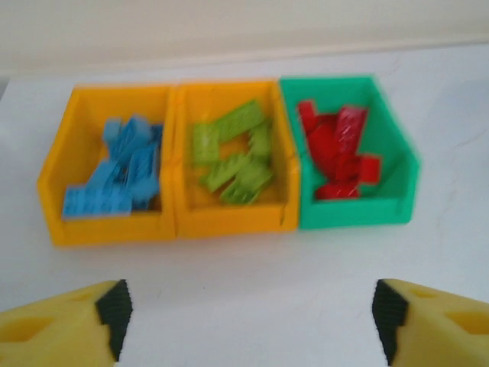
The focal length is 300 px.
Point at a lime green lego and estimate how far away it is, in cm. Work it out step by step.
Pixel: (247, 116)
Endpoints: (219, 131), (261, 109)
Size in the image = √((261 − 219)² + (131 − 109)²) = 47 px
Physical size ≈ 6.1 cm
Depth = focal length × physical size ÷ size in the image = 300 × 6.1 ÷ 47 = 38.9 cm
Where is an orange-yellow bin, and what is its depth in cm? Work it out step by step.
Pixel: (202, 217)
Endpoints: (175, 161), (296, 156)
Size in the image = √((296 − 175)² + (161 − 156)²) = 121 px
Physical size ≈ 11.8 cm
Depth = focal length × physical size ÷ size in the image = 300 × 11.8 ÷ 121 = 29.3 cm
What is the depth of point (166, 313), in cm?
28.3
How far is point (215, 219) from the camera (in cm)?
29.6
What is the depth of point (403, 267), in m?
0.31
